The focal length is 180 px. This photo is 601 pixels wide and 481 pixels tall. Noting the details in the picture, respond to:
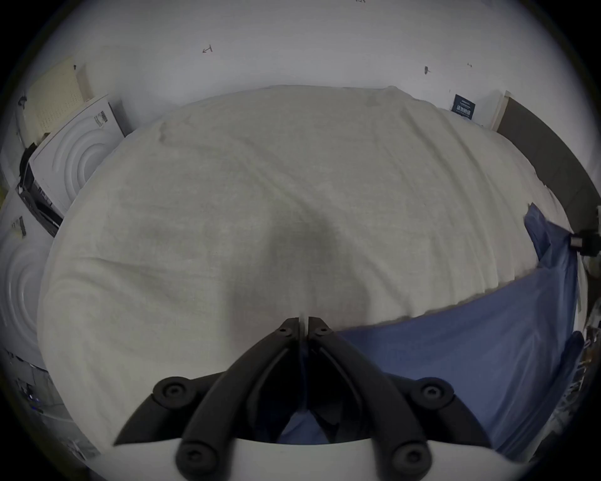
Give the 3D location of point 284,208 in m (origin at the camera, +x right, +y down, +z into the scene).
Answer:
(-0.015, -0.029, 0.157)

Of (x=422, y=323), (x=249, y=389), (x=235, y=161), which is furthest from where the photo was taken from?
(x=235, y=161)

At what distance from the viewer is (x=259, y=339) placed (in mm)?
103

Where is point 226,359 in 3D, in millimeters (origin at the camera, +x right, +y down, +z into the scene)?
(-50, 80, 97)

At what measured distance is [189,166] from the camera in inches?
8.08

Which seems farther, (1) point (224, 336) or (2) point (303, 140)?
(2) point (303, 140)

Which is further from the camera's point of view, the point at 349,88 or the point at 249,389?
the point at 349,88

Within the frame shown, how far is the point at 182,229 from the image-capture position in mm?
151

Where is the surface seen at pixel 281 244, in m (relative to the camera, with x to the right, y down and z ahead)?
(-0.015, 0.002, 0.139)

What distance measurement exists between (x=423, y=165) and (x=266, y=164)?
0.211m

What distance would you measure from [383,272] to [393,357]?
63 mm

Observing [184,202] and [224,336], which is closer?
[224,336]

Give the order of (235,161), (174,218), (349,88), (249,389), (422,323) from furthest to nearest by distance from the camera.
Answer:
(349,88), (235,161), (174,218), (422,323), (249,389)

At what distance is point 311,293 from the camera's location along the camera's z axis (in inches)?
4.67

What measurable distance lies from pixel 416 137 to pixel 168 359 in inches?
17.73

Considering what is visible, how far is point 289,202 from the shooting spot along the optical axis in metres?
0.160

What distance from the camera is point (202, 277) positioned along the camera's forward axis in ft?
0.414

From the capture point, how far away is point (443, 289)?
0.371 feet

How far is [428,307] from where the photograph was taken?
10.8 centimetres

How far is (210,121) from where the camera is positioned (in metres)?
0.311

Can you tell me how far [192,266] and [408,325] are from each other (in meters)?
0.173

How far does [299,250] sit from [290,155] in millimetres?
131

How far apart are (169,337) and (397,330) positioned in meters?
0.170
